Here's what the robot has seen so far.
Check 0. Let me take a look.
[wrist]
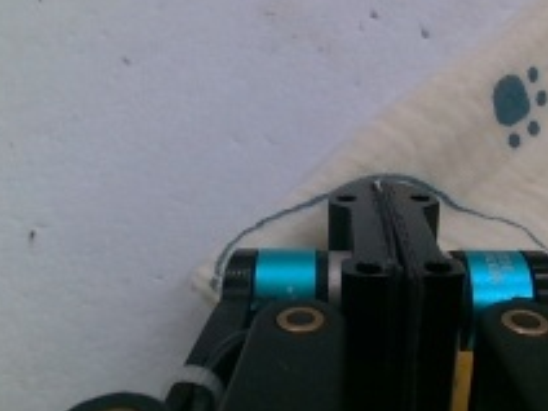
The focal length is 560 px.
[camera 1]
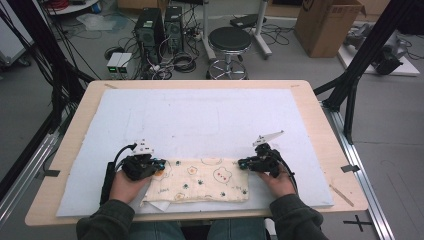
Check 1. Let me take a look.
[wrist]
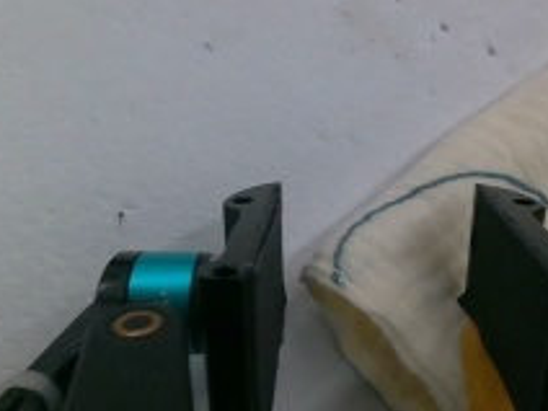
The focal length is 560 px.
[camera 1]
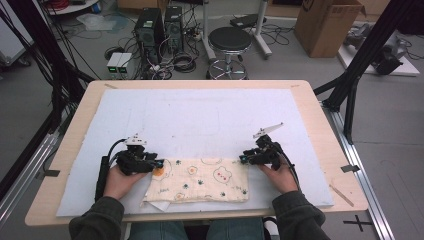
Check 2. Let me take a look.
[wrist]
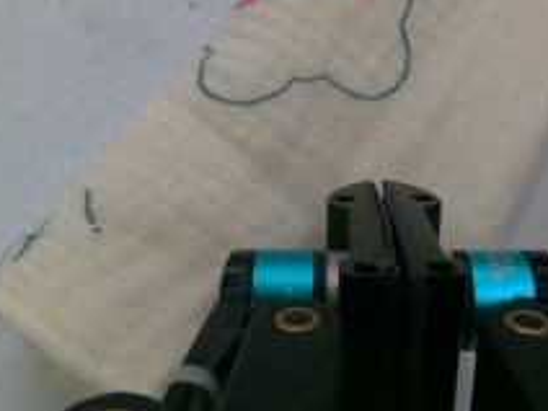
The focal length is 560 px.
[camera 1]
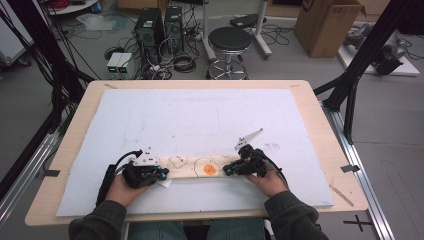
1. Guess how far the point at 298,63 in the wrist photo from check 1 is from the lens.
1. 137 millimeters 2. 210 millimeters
1
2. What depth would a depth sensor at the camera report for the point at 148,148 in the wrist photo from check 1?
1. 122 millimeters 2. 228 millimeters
1
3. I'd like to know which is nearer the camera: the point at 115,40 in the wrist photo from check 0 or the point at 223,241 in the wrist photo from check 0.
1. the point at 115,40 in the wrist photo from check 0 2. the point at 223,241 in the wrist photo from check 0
2
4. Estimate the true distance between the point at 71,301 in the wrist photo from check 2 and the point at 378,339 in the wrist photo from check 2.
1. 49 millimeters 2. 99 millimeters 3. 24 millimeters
1
